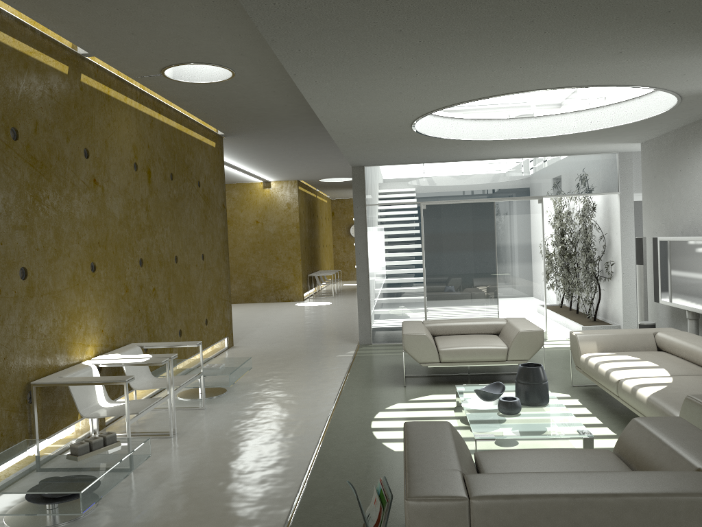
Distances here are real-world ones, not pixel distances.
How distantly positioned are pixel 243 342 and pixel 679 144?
22.5ft

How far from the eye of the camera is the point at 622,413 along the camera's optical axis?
522 centimetres

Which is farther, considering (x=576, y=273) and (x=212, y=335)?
(x=576, y=273)

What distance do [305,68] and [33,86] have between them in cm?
222

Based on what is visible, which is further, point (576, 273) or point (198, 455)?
point (576, 273)

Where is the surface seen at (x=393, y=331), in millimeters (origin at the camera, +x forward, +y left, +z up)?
(9226, -650, -1025)

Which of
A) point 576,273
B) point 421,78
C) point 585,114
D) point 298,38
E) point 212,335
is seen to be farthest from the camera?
point 576,273

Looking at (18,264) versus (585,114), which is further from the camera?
(585,114)

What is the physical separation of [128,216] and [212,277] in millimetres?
2741

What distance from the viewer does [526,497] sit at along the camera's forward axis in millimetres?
2320

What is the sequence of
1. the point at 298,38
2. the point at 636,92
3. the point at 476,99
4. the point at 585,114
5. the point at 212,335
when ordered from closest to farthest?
1. the point at 298,38
2. the point at 476,99
3. the point at 636,92
4. the point at 585,114
5. the point at 212,335

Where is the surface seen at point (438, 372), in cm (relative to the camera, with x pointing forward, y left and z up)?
(709, -102, -128)

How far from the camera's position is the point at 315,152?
11.6 m

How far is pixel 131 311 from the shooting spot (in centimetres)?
609

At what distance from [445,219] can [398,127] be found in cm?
316

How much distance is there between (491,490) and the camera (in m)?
2.38

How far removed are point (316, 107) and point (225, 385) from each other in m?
2.93

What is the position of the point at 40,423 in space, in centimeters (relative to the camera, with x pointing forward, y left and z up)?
(451, 231, -118)

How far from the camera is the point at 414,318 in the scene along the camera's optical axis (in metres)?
9.19

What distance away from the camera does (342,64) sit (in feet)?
12.7

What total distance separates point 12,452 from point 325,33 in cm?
330

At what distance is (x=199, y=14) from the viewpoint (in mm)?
4491

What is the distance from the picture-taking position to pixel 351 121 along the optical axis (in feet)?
18.8
